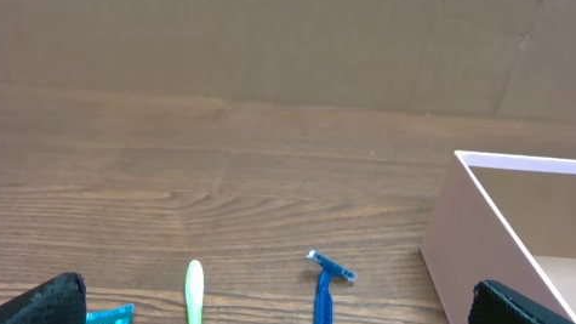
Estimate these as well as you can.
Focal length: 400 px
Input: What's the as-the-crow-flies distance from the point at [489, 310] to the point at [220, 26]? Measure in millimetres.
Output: 531
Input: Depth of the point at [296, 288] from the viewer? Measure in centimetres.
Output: 31
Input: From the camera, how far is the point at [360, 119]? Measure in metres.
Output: 0.59
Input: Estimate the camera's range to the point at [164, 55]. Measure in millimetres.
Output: 569
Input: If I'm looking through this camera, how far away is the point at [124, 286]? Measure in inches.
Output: 12
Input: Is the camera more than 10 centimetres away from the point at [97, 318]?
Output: yep
